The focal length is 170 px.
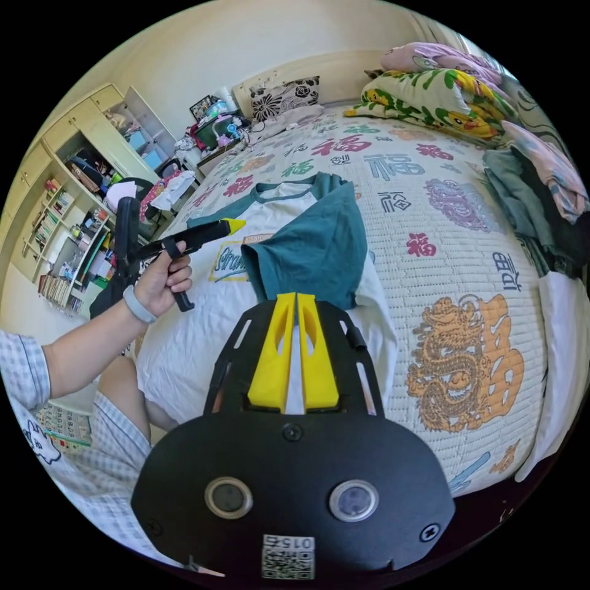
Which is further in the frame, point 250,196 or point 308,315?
point 250,196

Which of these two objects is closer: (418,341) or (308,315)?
(308,315)

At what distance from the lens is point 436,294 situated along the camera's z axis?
182 millimetres

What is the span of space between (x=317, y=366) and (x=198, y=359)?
28.8cm

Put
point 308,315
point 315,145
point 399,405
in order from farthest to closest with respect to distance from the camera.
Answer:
point 315,145
point 399,405
point 308,315

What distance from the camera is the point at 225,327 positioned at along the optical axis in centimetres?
27.8

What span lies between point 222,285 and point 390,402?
336mm

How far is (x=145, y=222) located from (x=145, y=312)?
1581 mm

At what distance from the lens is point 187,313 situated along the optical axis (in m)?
0.339

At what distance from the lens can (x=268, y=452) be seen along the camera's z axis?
0.039 meters

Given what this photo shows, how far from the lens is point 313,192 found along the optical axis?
0.350 metres

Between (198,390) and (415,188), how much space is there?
574 millimetres

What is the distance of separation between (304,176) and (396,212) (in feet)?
0.931

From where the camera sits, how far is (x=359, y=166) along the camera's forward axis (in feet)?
1.157

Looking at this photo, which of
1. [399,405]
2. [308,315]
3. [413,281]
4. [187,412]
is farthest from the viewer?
[187,412]

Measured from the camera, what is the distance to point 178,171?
45.63 inches

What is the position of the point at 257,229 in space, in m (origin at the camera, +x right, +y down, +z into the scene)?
(-0.081, -0.155, 0.368)

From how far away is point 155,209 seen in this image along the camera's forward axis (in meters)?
1.033

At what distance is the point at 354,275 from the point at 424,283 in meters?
0.099

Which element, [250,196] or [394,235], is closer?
[394,235]

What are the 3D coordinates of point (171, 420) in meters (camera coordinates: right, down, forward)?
(-0.258, 0.256, 0.256)

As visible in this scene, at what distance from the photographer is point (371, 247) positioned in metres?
0.246

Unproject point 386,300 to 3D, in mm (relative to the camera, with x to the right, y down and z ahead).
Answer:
(120, 3, 206)
